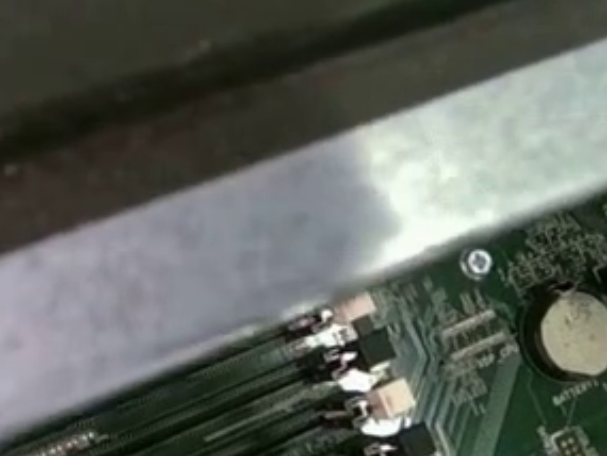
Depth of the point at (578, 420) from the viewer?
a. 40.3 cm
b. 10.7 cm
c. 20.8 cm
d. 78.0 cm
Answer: c
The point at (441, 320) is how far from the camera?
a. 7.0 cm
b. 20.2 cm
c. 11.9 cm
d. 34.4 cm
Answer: b
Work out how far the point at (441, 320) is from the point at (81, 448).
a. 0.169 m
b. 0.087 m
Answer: b
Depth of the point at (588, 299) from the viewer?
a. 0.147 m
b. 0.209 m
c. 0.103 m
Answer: b
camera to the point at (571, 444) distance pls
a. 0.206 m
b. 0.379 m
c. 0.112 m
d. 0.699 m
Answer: a
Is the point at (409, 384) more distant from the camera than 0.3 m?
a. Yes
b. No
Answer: b
